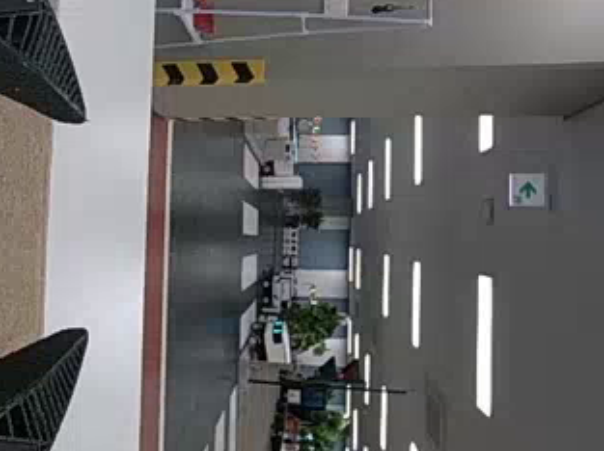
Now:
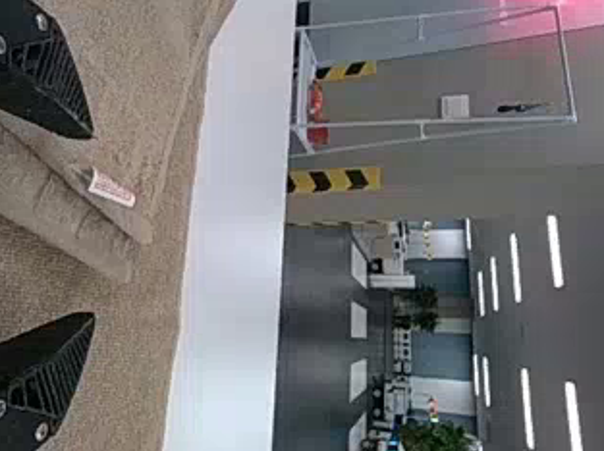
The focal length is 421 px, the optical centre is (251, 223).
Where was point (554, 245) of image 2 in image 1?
[418, 146]
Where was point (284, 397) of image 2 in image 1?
[179, 287]
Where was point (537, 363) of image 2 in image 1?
[396, 249]
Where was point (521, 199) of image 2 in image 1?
[387, 98]
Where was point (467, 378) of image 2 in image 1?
[344, 268]
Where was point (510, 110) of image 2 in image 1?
[382, 11]
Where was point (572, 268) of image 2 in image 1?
[429, 167]
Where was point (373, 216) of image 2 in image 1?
[259, 112]
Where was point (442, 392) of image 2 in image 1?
[323, 281]
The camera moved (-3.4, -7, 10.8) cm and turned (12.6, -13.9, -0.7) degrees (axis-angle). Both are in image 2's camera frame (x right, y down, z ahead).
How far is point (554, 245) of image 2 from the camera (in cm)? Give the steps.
In image 1: (418, 146)
Lens distortion: small
Without the rotation = (418, 146) rotated by (-12.6, 13.9, 0.7) degrees = (548, 239)
Shift in x = 548 - 554 = -6 px, too small to triangulate
Depth by eye ≈ 546.3 cm
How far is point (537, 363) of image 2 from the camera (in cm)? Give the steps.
In image 1: (396, 249)
Lens distortion: small
Without the rotation = (396, 249) rotated by (-12.6, 13.9, 0.7) degrees = (532, 358)
Shift in x = 532 - 537 = -5 px, too small to triangulate
Depth by eye ≈ 642.8 cm
